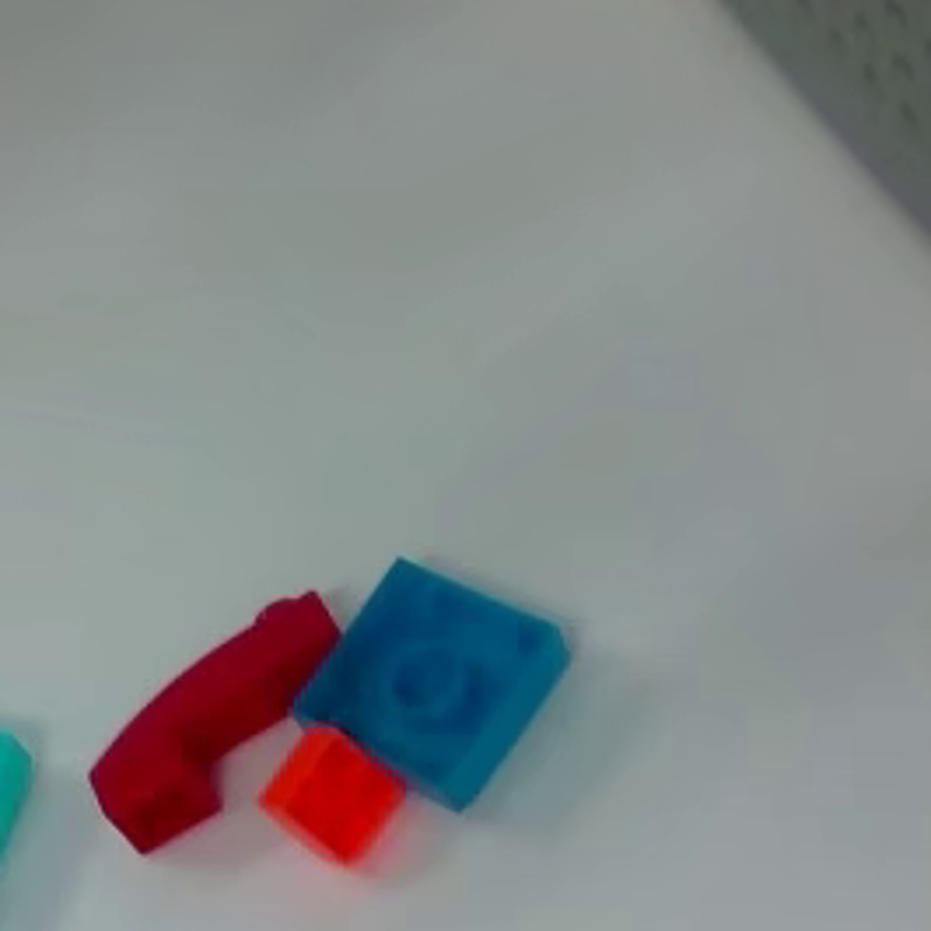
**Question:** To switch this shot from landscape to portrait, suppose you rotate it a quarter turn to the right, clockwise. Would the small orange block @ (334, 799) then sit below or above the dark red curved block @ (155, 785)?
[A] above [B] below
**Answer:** B

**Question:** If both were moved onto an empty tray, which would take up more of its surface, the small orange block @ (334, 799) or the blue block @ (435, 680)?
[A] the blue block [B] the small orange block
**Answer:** A

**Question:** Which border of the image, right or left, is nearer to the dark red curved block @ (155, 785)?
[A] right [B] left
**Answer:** B

